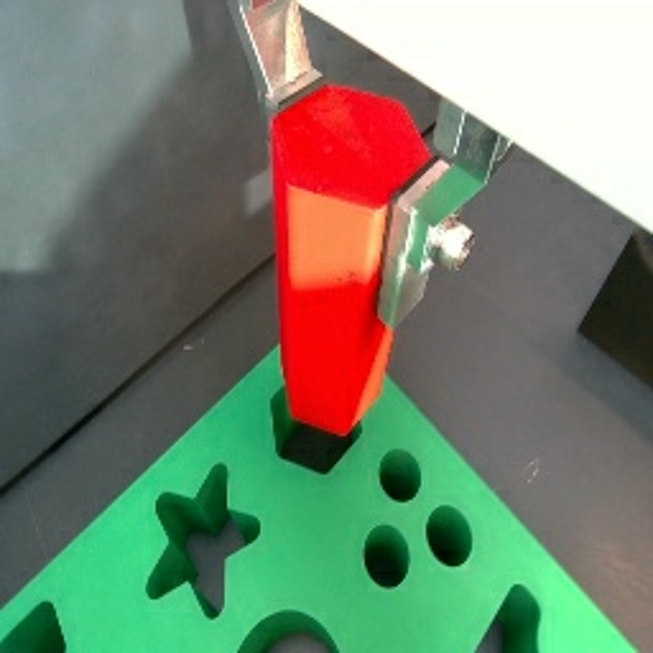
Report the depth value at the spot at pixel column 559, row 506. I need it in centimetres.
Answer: Approx. 24.5 cm.
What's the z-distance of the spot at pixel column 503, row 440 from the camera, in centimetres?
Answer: Approx. 26.7 cm.
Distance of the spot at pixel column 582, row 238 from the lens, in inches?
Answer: Approx. 13.8 in.
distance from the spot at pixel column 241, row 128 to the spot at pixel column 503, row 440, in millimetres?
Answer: Approx. 270 mm.
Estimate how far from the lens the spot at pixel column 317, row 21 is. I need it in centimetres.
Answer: Approx. 36.0 cm.
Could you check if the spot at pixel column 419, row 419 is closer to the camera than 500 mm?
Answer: Yes.
